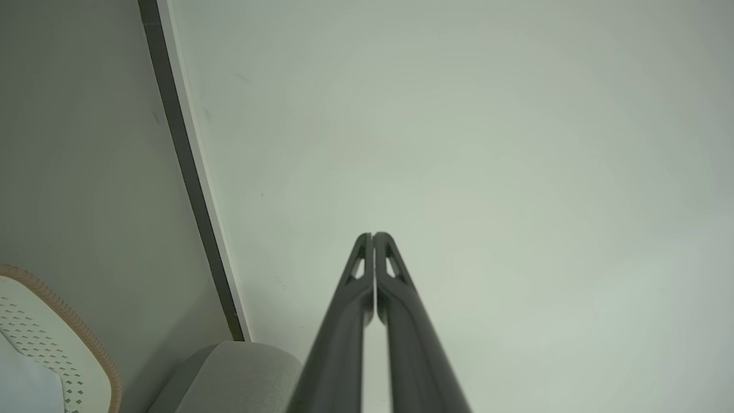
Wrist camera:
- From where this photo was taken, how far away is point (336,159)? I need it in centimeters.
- 67.3 centimeters
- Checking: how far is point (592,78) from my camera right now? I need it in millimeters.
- 563 millimeters
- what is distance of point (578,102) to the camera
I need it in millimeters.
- 587 millimeters
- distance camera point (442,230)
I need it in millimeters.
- 751 millimeters
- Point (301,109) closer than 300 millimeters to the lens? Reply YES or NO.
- NO
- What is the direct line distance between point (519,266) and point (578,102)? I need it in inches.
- 17.2 inches
